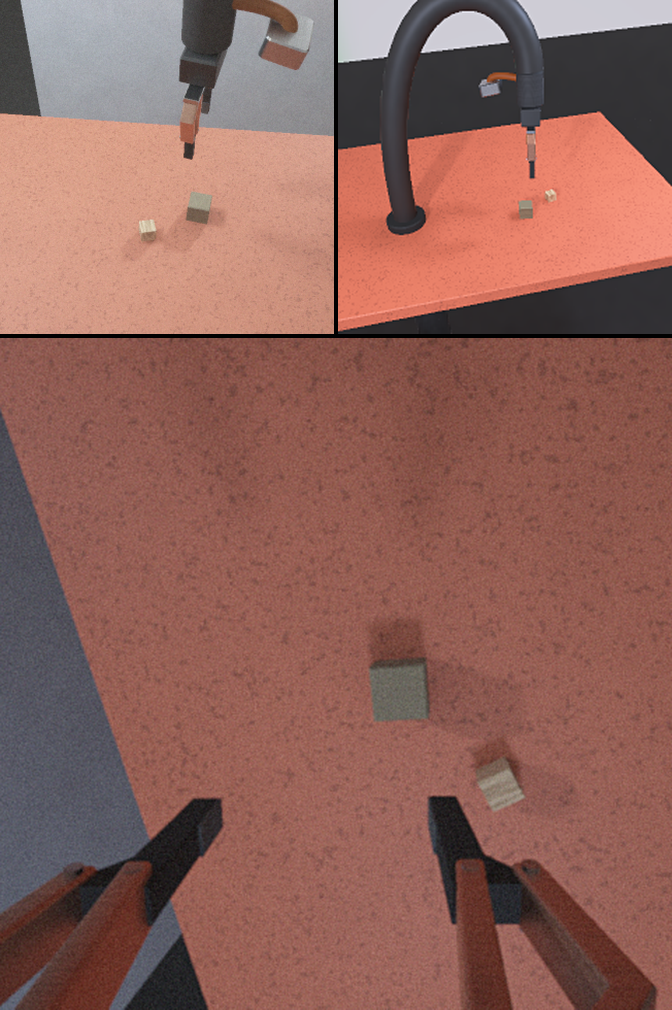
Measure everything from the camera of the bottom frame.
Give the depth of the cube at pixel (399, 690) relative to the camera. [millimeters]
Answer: 266 millimeters
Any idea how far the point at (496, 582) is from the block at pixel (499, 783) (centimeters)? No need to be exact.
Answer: 12 centimeters
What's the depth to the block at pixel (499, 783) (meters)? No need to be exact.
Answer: 0.27 meters
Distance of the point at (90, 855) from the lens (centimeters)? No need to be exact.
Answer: 70 centimeters
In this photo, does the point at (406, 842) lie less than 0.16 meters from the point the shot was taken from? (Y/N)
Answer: N
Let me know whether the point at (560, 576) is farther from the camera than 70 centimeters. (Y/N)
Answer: N
